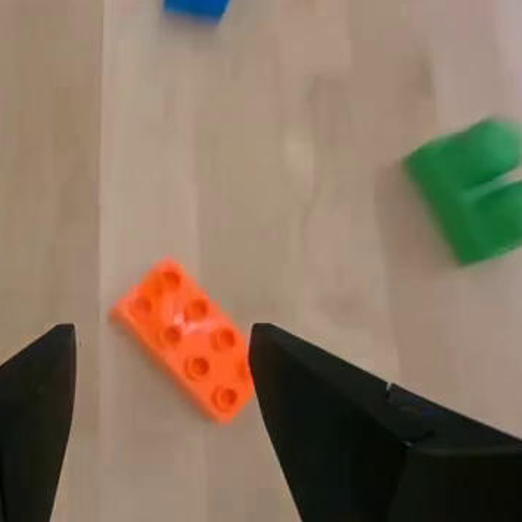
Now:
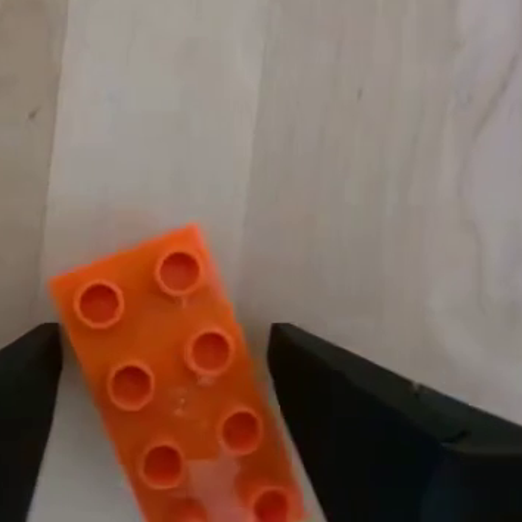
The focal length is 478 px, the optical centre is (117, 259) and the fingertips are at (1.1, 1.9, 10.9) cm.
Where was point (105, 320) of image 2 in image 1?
[148, 311]
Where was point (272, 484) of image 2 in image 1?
[230, 385]
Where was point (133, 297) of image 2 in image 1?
[155, 298]
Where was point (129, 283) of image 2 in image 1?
[153, 294]
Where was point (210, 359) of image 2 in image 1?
[195, 313]
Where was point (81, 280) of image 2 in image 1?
[130, 299]
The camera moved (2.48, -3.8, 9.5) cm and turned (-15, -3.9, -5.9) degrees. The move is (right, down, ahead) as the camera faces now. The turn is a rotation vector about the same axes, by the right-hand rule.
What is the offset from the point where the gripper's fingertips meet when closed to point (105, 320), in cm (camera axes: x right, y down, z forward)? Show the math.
Same point in image 1: (148, 311)
Lens distortion: small
Corrected for the turn = (148, 311) rotated by (15, 3.9, 5.9) degrees = (182, 190)
Parallax in y = 190 − 320 = -130 px
Pixels from centre = 190 − 259 = -69 px
Depth = (focal length × move down − pixels from centre × move ahead) / parallax = (478 × (-3.8) − (-69) × 9.5) / (-130) = (-1816.4 − (-655.5)) / (-130) = -1160.9 / (-130) = 8.9 cm
Right of the camera = (x − centre x) × depth / focal length = (105 − 117) × 8.9 / 478 = -0.2 cm
Down from the camera = (y − centre y) × depth / focal length = (320 − 259) × 8.9 / 478 = 1.1 cm
From the fingertips = (right, down, depth) − fingertips = (-0.2, 1.1, 8.9) − (1.1, 1.9, 10.9) = (-1.3, -0.8, -2.0) cm
Between the fingers? maybe
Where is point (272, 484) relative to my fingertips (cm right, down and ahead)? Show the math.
Same point in image 1: (230, 385)
Lens distortion: small
Corrected for the turn = (230, 385) rotated by (15, 3.9, 5.9) degrees = (253, 271)
Parallax in y = 271 − 484 = -213 px
Pixels from centre = 271 − 259 = 12 px
Depth = (focal length × move down − pixels from centre × move ahead) / parallax = (478 × (-3.8) − 12 × 9.5) / (-213) = (-1816.4 − 114) / (-213) = -1930.4 / (-213) = 9.1 cm
Right of the camera = (x − centre x) × depth / focal length = (272 − 117) × 9.1 / 478 = 3.0 cm
Down from the camera = (y − centre y) × depth / focal length = (484 − 259) × 9.1 / 478 = 4.3 cm
From the fingertips = (right, down, depth) − fingertips = (3.0, 4.3, 9.1) − (1.1, 1.9, 10.9) = (1.9, 2.4, -1.8) cm
Between the fingers? maybe
